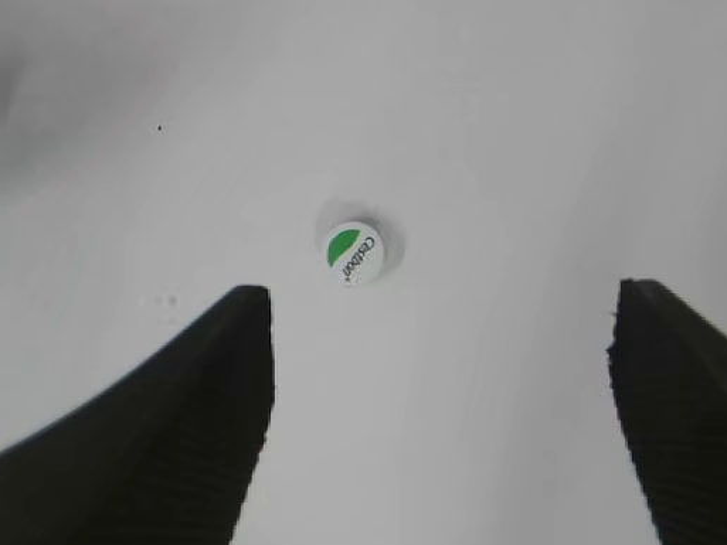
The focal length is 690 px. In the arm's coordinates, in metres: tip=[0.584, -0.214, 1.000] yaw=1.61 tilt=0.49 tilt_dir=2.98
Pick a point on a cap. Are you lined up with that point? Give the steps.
Cap: pixel (354, 254)
Spot straight below the gripper: (392, 266)
Offset right in the picture ≈ -0.018 m
Offset up in the picture ≈ 0.007 m
Picture right, in the arm's axes = (cos(yaw), sin(yaw)) = (cos(1.61), sin(1.61)) = (-0.039, 0.999)
Picture up, in the arm's axes = (-sin(yaw), cos(yaw)) = (-0.999, -0.039)
Move = offset right * picture right + offset up * picture up = -0.018 * (-0.039, 0.999) + 0.007 * (-0.999, -0.039) = (-0.006, -0.018) m
New position = tip + move = (0.584, -0.214) + (-0.006, -0.018) = (0.578, -0.232) m
Length of the move = sqrt((-0.006)^2 + (-0.018)^2) = 0.019 m
Lined up (within 0.02 m)? 0.019 < 0.02, so yes
